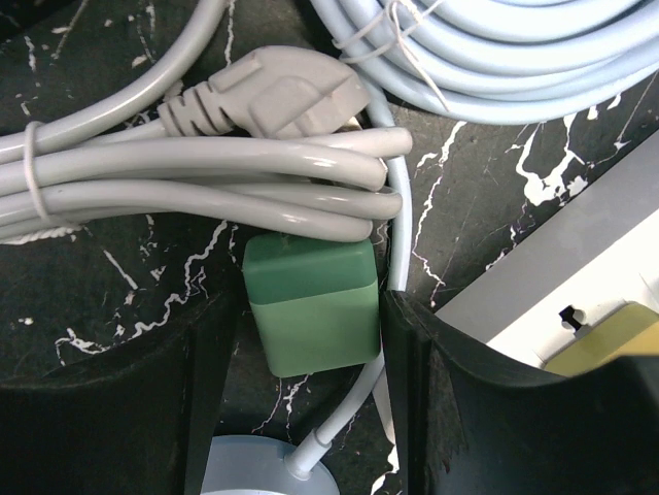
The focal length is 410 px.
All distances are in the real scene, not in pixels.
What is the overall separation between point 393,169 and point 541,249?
6.3 cm

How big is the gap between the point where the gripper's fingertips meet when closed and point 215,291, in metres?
0.035

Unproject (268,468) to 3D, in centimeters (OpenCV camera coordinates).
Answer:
(-2.5, 8.9, 16.5)

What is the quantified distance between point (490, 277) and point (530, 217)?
2.8cm

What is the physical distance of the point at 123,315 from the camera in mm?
150

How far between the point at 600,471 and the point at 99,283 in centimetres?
15.2

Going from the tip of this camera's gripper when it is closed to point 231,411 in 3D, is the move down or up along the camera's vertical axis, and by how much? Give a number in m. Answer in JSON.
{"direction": "down", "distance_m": 0.052}

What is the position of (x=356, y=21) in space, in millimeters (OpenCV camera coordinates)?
(6, -54, 94)

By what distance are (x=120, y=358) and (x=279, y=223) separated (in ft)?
0.148

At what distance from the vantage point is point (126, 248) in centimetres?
14.0

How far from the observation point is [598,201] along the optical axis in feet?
0.465

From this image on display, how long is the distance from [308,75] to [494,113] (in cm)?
5.4

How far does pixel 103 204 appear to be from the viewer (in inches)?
3.96

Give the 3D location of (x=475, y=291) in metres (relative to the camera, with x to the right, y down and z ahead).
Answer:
(0.056, 0.015, 0.156)

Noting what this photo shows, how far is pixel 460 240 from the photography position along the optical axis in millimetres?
154

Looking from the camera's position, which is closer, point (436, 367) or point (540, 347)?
point (436, 367)

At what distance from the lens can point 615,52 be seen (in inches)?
3.72

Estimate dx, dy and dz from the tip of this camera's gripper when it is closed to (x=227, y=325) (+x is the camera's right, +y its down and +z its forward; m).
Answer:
(-0.026, 0.007, -0.017)

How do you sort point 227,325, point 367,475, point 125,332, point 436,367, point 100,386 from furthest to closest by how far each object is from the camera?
point 367,475 → point 125,332 → point 227,325 → point 436,367 → point 100,386

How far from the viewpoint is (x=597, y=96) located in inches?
4.37

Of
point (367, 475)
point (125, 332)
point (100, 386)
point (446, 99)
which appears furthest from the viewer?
point (367, 475)

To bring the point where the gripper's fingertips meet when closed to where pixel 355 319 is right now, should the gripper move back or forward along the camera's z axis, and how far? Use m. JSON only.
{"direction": "back", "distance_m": 0.019}

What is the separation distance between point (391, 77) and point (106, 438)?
0.326ft

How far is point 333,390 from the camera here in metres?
0.175

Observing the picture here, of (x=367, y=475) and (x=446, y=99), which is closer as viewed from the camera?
(x=446, y=99)

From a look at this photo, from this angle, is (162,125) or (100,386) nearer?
(100,386)

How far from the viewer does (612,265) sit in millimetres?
129
